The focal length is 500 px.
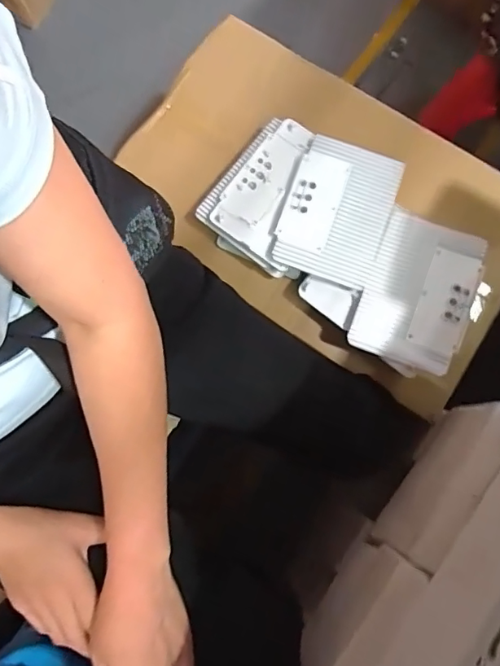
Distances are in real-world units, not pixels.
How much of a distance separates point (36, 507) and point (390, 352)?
435 mm

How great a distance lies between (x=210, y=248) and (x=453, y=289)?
13.38 inches

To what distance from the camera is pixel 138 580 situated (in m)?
0.411

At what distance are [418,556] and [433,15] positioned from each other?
1.388 meters

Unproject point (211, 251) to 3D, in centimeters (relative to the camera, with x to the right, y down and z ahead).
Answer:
(-5.7, -12.0, 73.4)

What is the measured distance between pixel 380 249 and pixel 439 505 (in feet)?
1.045

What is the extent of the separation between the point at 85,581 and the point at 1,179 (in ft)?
1.175

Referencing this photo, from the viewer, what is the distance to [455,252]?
2.166 feet

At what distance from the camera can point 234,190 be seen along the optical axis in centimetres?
68.7

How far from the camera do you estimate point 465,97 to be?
1.036m

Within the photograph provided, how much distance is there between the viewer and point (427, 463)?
0.633 metres

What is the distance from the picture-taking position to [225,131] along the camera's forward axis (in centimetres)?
80.1

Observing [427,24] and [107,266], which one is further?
[427,24]

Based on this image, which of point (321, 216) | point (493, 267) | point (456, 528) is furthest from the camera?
point (493, 267)

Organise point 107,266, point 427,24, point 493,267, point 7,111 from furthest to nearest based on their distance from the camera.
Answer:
point 427,24 → point 493,267 → point 107,266 → point 7,111

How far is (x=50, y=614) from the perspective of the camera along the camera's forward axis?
0.437m

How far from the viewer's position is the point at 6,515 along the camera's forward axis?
432mm

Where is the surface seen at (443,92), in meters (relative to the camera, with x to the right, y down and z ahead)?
(0.412, -0.513, 1.067)

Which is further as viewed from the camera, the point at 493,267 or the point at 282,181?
the point at 493,267

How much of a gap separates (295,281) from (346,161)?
0.176m

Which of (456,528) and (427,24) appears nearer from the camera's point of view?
(456,528)

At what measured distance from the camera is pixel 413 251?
0.648 meters

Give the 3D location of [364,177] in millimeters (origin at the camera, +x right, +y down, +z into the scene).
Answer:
(154, -210, 675)
